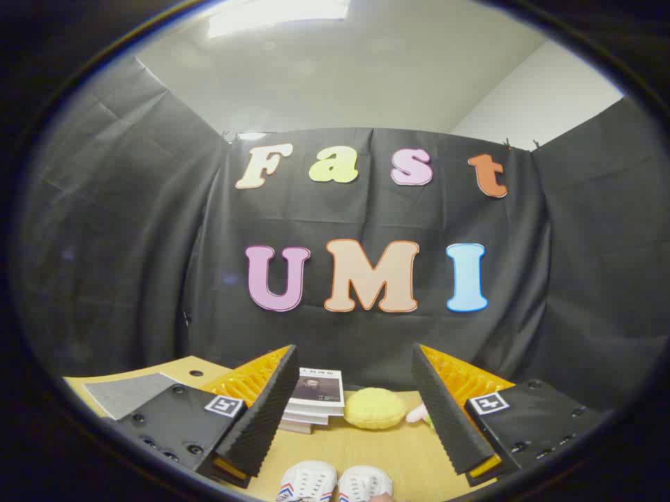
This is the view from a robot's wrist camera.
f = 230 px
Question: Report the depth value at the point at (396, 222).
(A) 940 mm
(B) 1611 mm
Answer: A

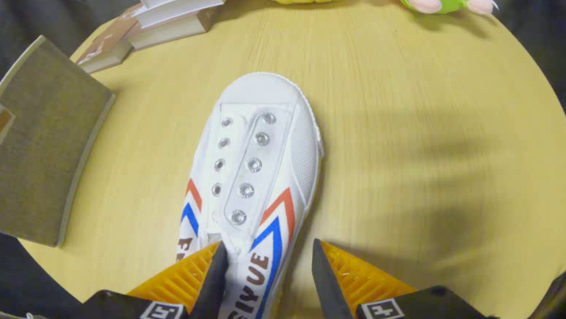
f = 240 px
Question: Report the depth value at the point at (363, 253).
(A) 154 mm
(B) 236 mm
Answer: A

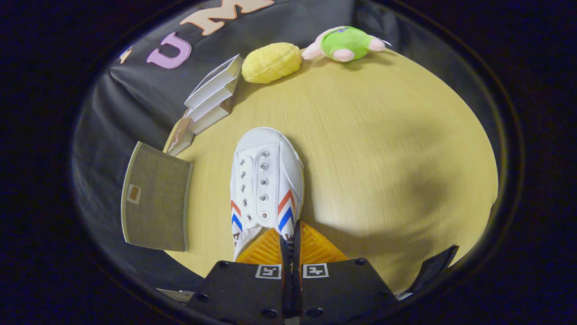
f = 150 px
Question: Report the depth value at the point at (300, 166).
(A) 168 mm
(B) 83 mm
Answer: A

